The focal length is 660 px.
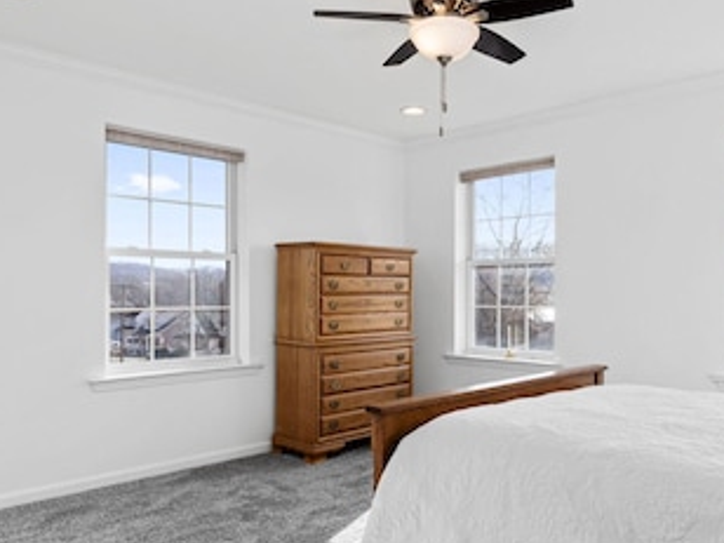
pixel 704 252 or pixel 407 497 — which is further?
pixel 704 252

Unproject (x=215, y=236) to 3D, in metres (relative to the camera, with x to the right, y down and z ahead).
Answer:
(-0.95, -0.23, 4.69)

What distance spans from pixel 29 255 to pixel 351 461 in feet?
7.24

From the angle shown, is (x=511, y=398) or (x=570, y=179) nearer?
(x=511, y=398)

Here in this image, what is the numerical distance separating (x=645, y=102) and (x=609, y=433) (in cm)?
287

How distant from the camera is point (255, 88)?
4311 mm

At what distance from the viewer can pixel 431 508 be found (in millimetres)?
1883

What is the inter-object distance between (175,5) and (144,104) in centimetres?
122

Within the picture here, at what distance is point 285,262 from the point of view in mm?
4747

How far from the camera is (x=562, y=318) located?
173 inches

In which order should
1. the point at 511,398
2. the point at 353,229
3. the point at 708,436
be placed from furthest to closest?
the point at 353,229
the point at 511,398
the point at 708,436

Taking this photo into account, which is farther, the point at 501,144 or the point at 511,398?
the point at 501,144

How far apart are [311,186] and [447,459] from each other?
3.43 m

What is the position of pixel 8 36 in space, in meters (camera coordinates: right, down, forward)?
(-1.71, -1.15, 3.65)

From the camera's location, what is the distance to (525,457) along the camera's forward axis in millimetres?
1735

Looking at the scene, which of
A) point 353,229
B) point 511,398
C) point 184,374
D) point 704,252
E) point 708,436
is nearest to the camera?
point 708,436

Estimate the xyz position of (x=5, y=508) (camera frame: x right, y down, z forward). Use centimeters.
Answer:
(-179, 123, 364)

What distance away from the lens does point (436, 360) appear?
5.29 m

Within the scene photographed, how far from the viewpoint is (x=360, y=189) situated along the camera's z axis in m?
5.37

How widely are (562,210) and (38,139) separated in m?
3.14

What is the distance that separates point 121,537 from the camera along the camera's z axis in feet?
10.4

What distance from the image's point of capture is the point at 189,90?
4366 millimetres

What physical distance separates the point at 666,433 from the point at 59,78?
11.9ft
